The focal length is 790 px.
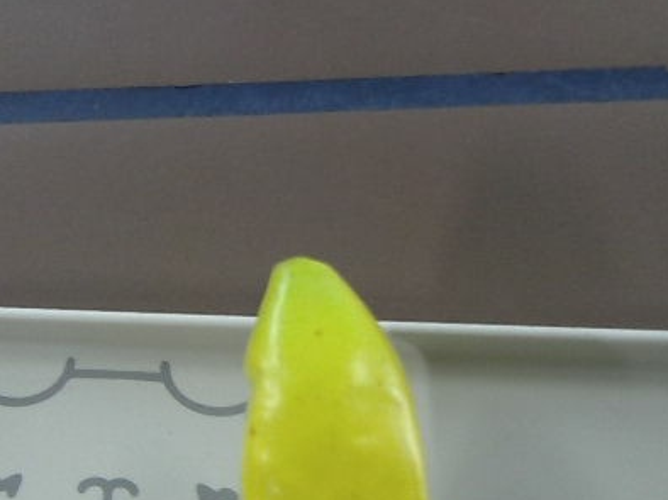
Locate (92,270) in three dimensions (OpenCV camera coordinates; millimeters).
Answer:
(-67, 6, 215)

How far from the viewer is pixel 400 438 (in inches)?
5.59

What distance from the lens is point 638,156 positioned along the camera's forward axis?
21.4 cm

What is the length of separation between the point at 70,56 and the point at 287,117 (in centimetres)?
6.8

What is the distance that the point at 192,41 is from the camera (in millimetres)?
229

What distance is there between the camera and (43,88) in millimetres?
228

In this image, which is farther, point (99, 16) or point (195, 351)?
point (99, 16)

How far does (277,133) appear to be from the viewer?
0.22m

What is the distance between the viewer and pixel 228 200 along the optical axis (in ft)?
0.71

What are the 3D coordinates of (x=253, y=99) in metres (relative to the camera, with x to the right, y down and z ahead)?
(-0.023, -0.043, 0.224)

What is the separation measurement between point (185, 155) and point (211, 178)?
10mm

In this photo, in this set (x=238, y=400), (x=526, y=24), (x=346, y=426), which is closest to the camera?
(x=346, y=426)

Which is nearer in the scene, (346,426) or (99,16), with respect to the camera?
(346,426)

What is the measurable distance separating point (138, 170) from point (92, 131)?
19 mm

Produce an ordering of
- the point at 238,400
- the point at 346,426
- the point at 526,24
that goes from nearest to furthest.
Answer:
1. the point at 346,426
2. the point at 238,400
3. the point at 526,24

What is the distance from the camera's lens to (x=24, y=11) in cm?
23.3

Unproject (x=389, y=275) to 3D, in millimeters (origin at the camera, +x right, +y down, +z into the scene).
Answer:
(15, 7, 211)

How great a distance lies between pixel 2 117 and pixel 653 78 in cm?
18.4

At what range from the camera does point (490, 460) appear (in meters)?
0.20

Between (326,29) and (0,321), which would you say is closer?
(0,321)

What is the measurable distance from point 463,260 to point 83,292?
0.10 metres

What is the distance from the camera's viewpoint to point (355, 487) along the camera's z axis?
0.448 ft
